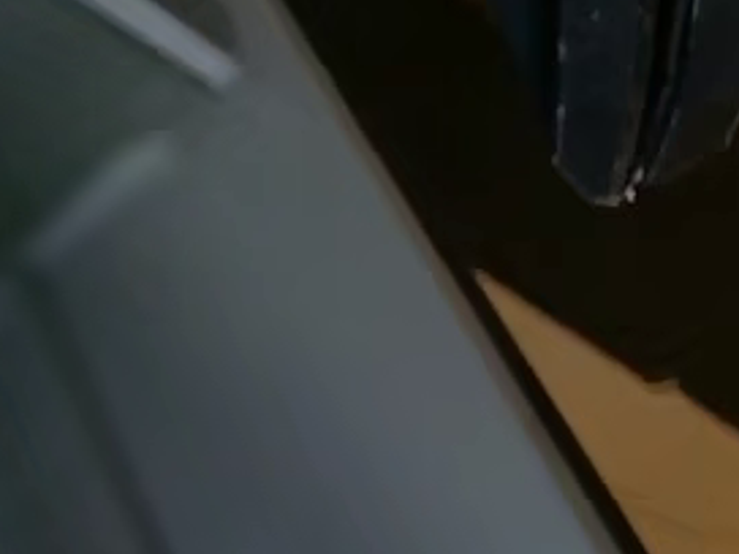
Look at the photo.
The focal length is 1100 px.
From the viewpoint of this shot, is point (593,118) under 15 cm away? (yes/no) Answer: Yes
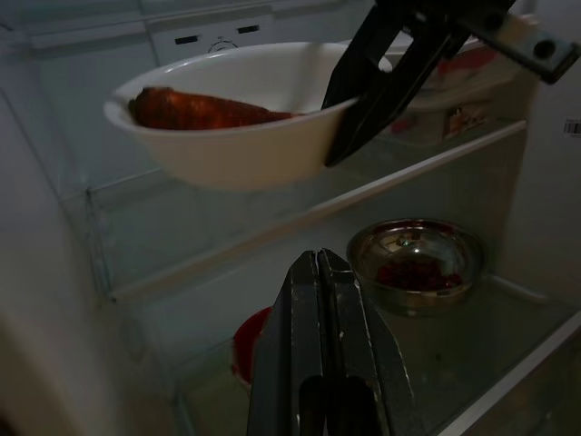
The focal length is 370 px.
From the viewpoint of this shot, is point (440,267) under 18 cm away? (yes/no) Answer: No
